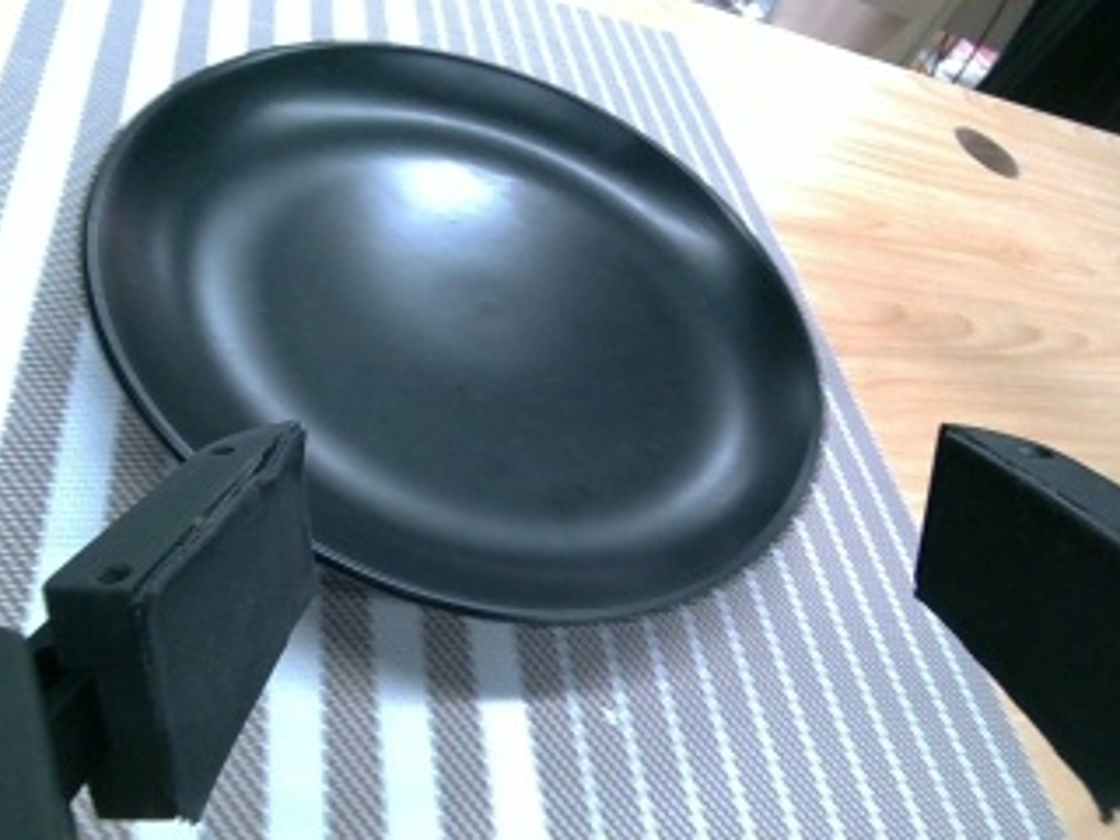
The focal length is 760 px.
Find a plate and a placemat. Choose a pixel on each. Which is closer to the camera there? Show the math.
Plate: at (411, 264), depth ≈ 24.0 cm
Placemat: at (775, 712), depth ≈ 19.8 cm
Depths: 19.8 < 24.0
Answer: placemat
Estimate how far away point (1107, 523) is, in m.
0.071
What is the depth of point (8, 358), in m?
0.177
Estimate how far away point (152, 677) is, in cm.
6.4
